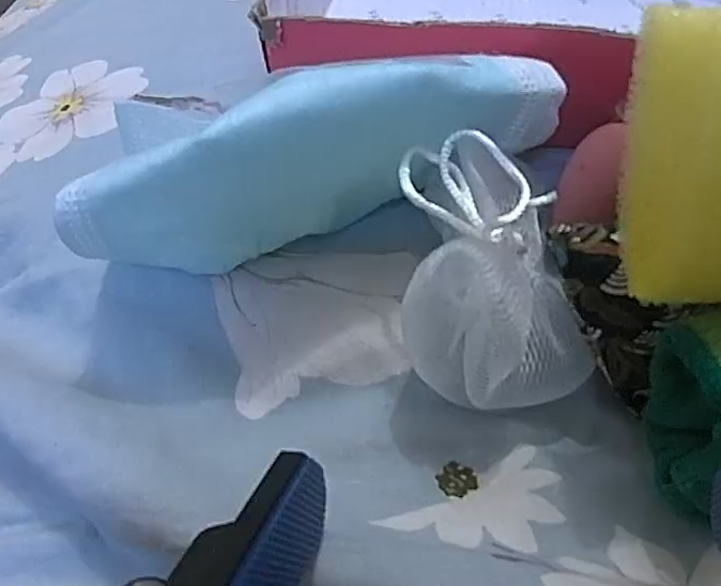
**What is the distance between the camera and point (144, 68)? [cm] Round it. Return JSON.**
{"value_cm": 25}

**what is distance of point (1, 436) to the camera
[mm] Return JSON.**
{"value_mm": 167}

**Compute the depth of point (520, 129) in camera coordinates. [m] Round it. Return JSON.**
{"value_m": 0.17}

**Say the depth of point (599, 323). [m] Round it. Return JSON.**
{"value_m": 0.14}

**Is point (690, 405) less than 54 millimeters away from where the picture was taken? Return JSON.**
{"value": false}

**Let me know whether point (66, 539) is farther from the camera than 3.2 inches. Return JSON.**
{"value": true}

